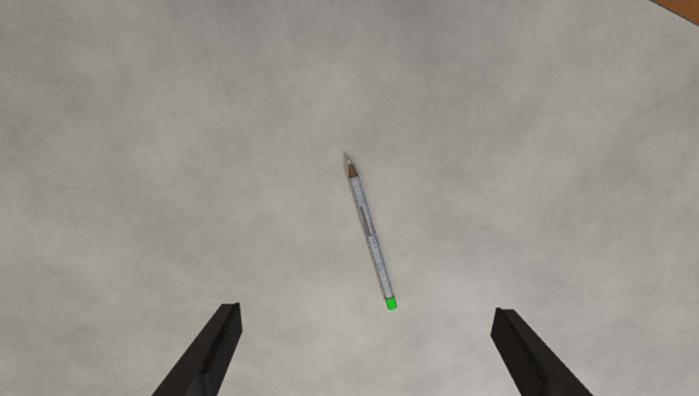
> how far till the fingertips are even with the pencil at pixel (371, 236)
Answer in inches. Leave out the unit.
3.9
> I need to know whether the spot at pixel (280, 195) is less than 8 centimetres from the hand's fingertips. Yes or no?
No
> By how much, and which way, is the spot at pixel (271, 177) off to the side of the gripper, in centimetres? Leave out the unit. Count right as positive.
-6.0
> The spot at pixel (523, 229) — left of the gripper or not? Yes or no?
No
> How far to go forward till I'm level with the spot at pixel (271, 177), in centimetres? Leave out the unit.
10.5
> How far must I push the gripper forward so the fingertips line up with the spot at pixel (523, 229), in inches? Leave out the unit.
4.3
